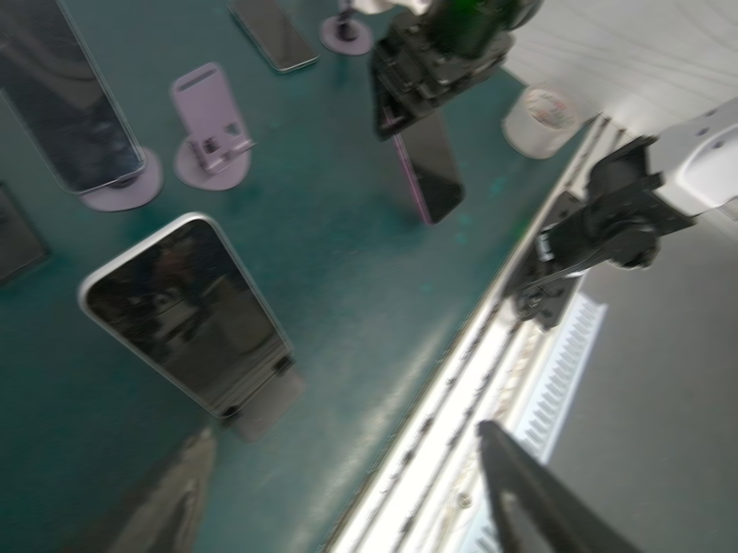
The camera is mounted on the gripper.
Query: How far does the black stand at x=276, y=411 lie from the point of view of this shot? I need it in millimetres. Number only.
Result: 288
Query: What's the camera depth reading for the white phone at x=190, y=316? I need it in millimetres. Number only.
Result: 177
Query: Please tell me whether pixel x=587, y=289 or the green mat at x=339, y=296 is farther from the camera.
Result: pixel x=587, y=289
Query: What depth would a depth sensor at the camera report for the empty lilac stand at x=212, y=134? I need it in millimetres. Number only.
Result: 303
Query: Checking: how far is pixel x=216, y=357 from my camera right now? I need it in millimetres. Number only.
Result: 205
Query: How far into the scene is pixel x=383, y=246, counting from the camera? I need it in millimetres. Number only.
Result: 379
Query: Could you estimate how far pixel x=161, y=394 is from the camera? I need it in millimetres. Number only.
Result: 273
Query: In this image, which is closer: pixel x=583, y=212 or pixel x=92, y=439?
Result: pixel x=92, y=439
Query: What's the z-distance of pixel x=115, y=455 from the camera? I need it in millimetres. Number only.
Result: 251
